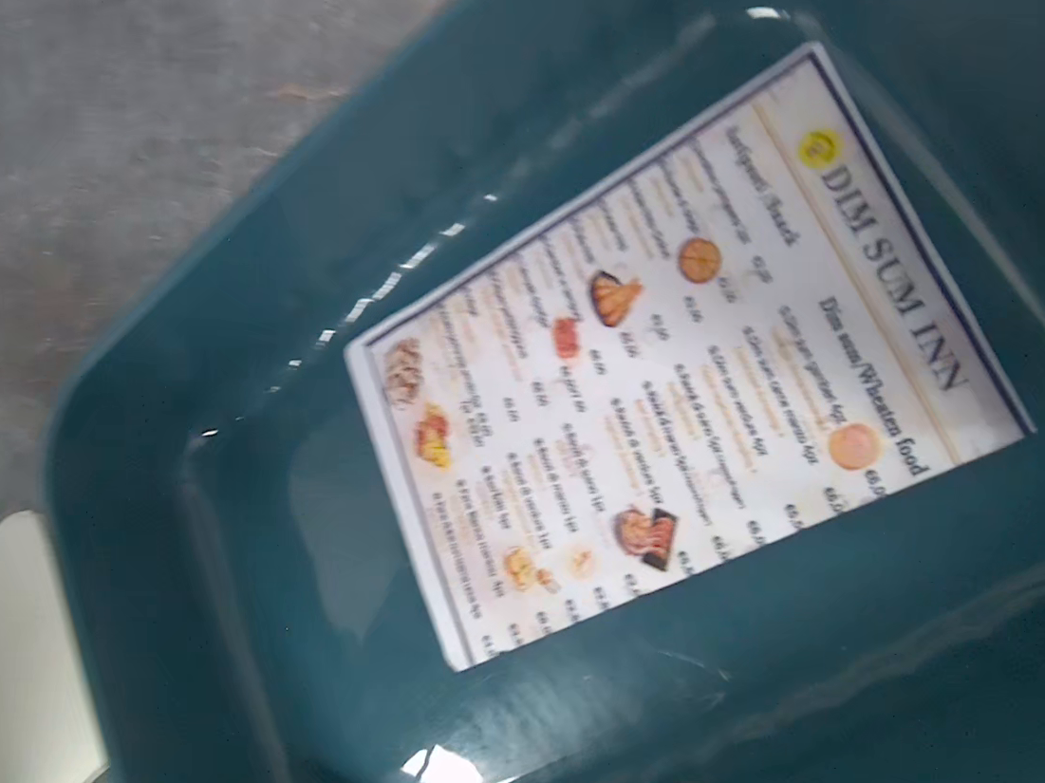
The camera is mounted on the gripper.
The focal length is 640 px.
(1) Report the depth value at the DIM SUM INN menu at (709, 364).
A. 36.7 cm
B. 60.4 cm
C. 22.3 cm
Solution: C
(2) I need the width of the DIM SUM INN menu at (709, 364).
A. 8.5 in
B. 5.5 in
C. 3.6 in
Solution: B
